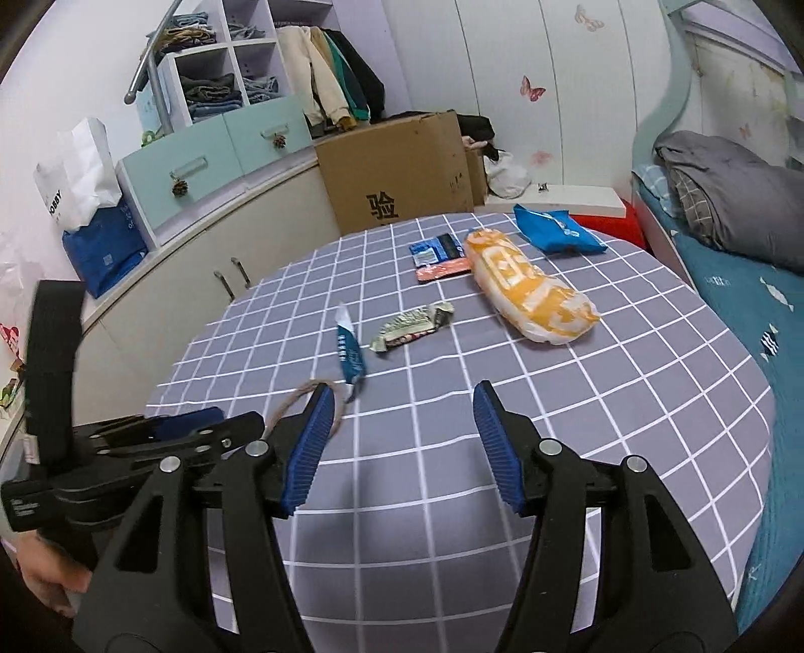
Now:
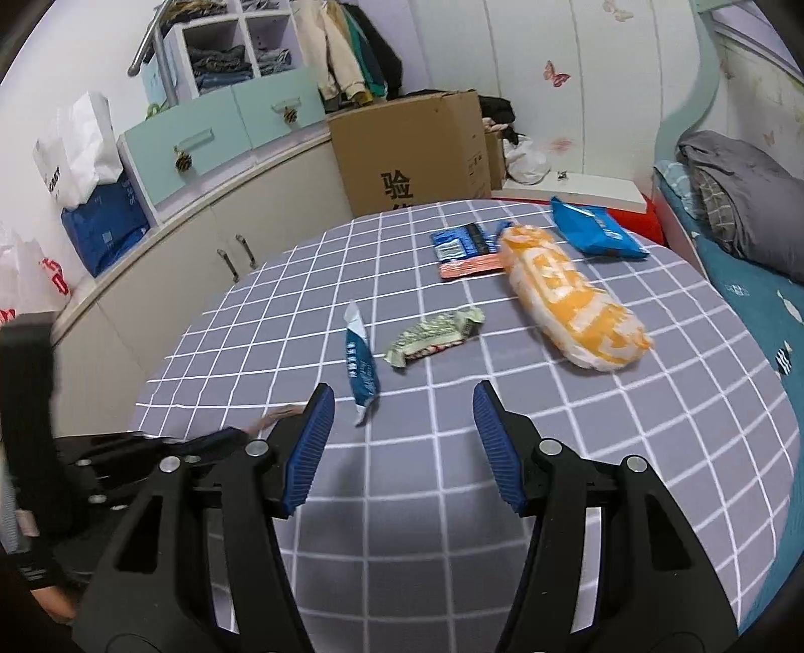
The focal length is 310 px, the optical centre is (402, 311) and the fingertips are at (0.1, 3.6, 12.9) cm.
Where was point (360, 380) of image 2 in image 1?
[349, 364]
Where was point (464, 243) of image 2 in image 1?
[437, 250]
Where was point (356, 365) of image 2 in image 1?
[345, 352]
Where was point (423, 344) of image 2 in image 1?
[401, 332]
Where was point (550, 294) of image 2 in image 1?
[506, 282]
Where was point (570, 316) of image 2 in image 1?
[522, 299]
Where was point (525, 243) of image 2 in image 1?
[484, 243]
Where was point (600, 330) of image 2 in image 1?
[549, 307]
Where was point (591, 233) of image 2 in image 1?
[550, 233]
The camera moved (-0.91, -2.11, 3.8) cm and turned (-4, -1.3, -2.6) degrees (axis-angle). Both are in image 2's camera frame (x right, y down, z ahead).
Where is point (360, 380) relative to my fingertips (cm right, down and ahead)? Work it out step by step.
Same point in image 1: (349, 364)
Lens distortion: small
Corrected for the turn = (349, 364) rotated by (4, 1.3, 2.6) degrees = (355, 340)
Parallax in y = 340 − 380 = -40 px
Pixels from centre = 340 − 311 = 29 px
Depth = (focal length × move down − pixels from centre × move ahead) ÷ parallax = (310 × (-2.11) − 29 × 3.8) ÷ (-40) = (-654.1 − 110.2) ÷ (-40) = -764.3 ÷ (-40) = 19.1 cm
Right of the camera = (x − centre x) × depth ÷ focal length = (360 − 402) × 19.1 ÷ 310 = -2.6 cm
Down from the camera = (y − centre y) × depth ÷ focal length = (380 − 311) × 19.1 ÷ 310 = 4.3 cm
From the fingertips = (right, down, depth) − fingertips = (-2.6, 4.3, 19.1) − (0.1, 3.6, 12.9) = (-2.7, 0.7, 6.2) cm
Would closing now pinch that exact spot? no
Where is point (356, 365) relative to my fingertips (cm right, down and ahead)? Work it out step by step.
Same point in image 1: (345, 352)
Lens distortion: small
Corrected for the turn = (345, 352) rotated by (4, 1.3, 2.6) degrees = (351, 328)
Parallax in y = 328 − 365 = -37 px
Pixels from centre = 328 − 311 = 17 px
Depth = (focal length × move down − pixels from centre × move ahead) ÷ parallax = (310 × (-2.11) − 17 × 3.8) ÷ (-37) = (-654.1 − 64.6) ÷ (-37) = -718.7 ÷ (-37) = 19.4 cm
Right of the camera ≈ -3.0 cm
Down from the camera ≈ 3.5 cm
From the fingertips = (right, down, depth) − fingertips = (-3.0, 3.5, 19.4) − (0.1, 3.6, 12.9) = (-3.1, -0.1, 6.5) cm
Would closing now pinch that exact spot? no
